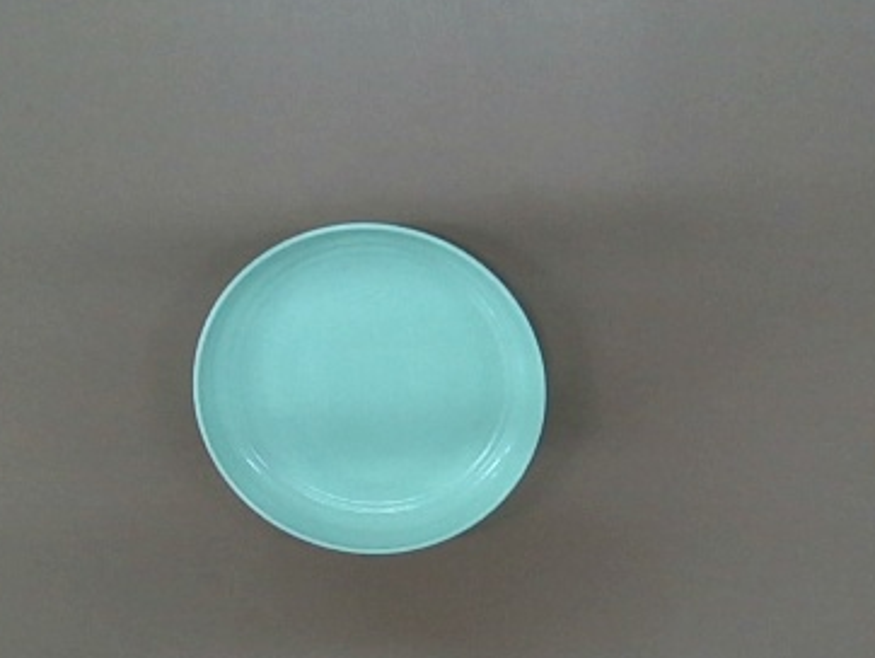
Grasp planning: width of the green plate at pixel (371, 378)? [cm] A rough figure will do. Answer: ~20 cm
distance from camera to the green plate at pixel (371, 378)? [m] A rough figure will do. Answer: ~0.55 m
